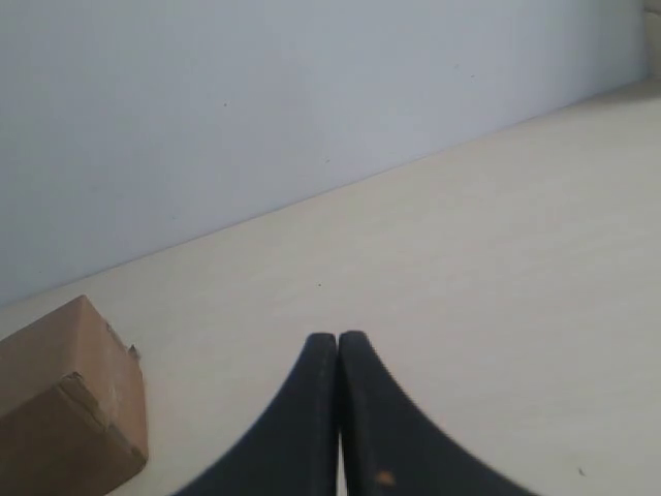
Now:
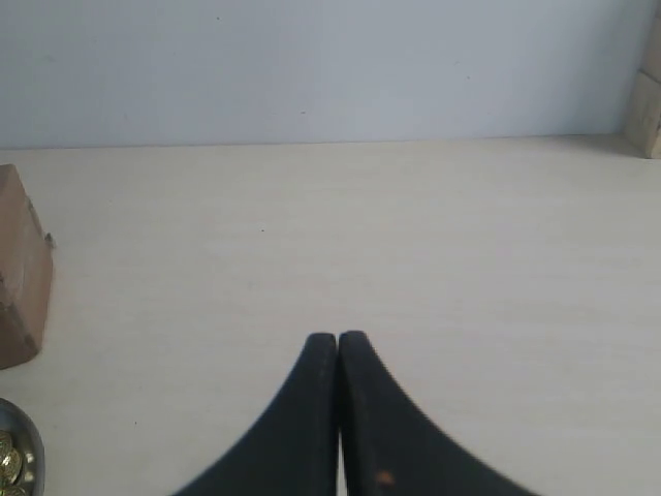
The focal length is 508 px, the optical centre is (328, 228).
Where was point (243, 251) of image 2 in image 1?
[305, 311]
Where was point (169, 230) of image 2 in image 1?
[235, 311]
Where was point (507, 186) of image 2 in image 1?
[546, 168]
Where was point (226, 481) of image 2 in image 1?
on the gripper
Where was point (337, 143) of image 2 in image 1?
[367, 178]
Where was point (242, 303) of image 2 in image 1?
hidden
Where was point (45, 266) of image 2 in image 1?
[135, 377]
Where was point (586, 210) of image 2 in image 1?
[634, 166]
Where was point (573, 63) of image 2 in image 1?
[573, 27]
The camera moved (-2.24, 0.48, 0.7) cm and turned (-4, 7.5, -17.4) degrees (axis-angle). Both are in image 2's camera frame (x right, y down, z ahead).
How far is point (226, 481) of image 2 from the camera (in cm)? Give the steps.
In image 1: it moves with the camera, so can't triangulate
Depth ≈ 6.4 cm
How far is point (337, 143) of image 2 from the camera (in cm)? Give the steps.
In image 1: (367, 178)
Lens distortion: small
Without the rotation = (367, 178) rotated by (4, -7.5, 17.4) degrees = (320, 147)
Shift in x = 320 − 337 = -17 px
Pixels from centre = 320 − 328 = -8 px
Depth = (focal length × move right − pixels from centre × move ahead) ÷ shift = (508 × (-2.24) − (-8) × 0.7) ÷ (-17) = (-1137.92 − (-5.6)) ÷ (-17) = -1132.32 ÷ (-17) = 66.6 cm
